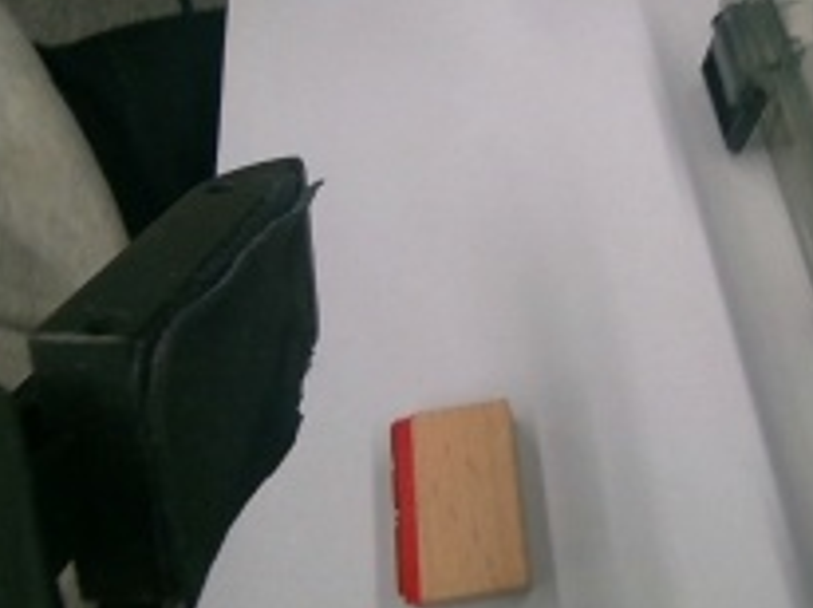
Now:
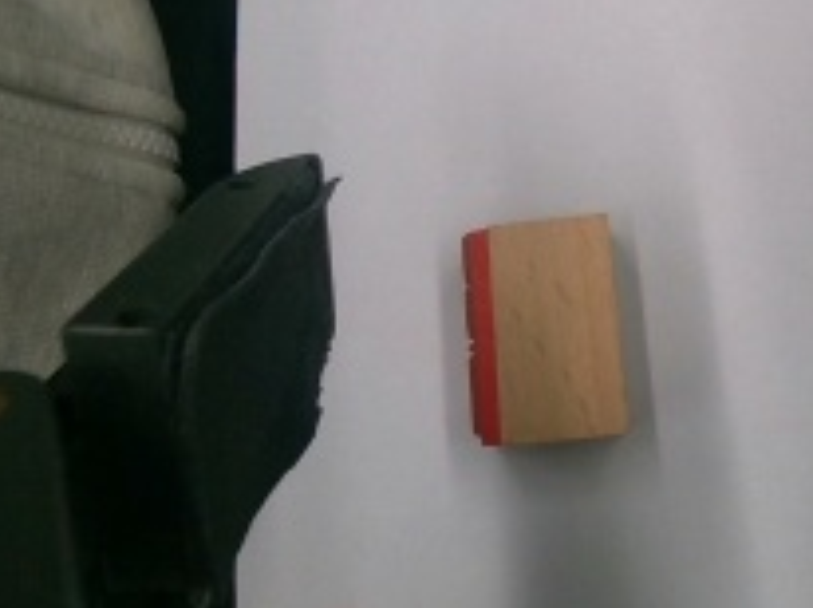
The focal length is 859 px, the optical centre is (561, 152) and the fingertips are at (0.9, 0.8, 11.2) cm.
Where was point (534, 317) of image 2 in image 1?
[449, 488]
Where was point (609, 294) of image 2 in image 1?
[510, 466]
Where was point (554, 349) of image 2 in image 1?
[465, 514]
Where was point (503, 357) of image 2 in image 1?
[423, 523]
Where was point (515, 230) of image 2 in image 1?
[433, 416]
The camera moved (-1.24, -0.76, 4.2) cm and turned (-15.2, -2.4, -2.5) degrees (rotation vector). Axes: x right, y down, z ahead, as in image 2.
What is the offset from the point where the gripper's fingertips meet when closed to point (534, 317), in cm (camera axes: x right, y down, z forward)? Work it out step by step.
Same point in image 1: (449, 488)
Lens distortion: small
With the camera's turn undone = (449, 488) rotated by (15.2, 2.4, 2.5) degrees = (483, 240)
Parallax in y = 240 - 317 = -77 px
Pixels from centre = 240 - 152 = 88 px
Depth = (focal length * move down - pixels from centre * move ahead) / parallax = (859 * (-0.76) - 88 * 4.2) / (-77) = (-652.84 - 369.6) / (-77) = -1022.44 / (-77) = 13.3 cm
Right of the camera = (x - centre x) * depth / focal length = (534 - 561) * 13.3 / 859 = -0.4 cm
Down from the camera = (y - centre y) * depth / focal length = (317 - 152) * 13.3 / 859 = 2.6 cm
Offset = (right, down, depth) - fingertips = (-0.4, 2.6, 13.3) - (0.9, 0.8, 11.2) = (-1.3, 1.8, 2.1) cm
Between the fingers? no
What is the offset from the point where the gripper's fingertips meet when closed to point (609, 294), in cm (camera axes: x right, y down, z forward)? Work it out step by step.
Same point in image 1: (510, 466)
Lens distortion: small
With the camera's turn undone = (510, 466) rotated by (15.2, 2.4, 2.5) degrees = (540, 223)
Parallax in y = 223 - 294 = -71 px
Pixels from centre = 223 - 152 = 71 px
Depth = (focal length * move down - pixels from centre * move ahead) / parallax = (859 * (-0.76) - 71 * 4.2) / (-71) = (-652.84 - 298.2) / (-71) = -951.04 / (-71) = 13.4 cm
Right of the camera = (x - centre x) * depth / focal length = (609 - 561) * 13.4 / 859 = 0.7 cm
Down from the camera = (y - centre y) * depth / focal length = (294 - 152) * 13.4 / 859 = 2.2 cm
Offset = (right, down, depth) - fingertips = (0.7, 2.2, 13.4) - (0.9, 0.8, 11.2) = (-0.2, 1.4, 2.2) cm
Between the fingers? no
